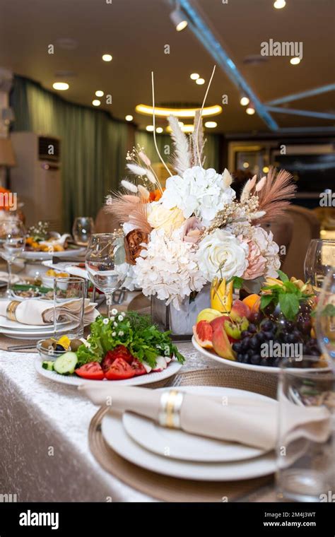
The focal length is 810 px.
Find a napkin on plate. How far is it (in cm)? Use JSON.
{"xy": [218, 414], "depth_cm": 119.8}
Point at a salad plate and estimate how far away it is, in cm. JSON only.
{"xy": [187, 439], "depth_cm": 121.3}
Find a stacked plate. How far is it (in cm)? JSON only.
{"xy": [185, 446], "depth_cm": 118.9}
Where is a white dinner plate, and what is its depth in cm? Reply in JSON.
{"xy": [180, 465], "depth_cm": 115.9}
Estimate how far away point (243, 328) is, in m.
1.587
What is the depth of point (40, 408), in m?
1.439
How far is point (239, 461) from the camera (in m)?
1.177
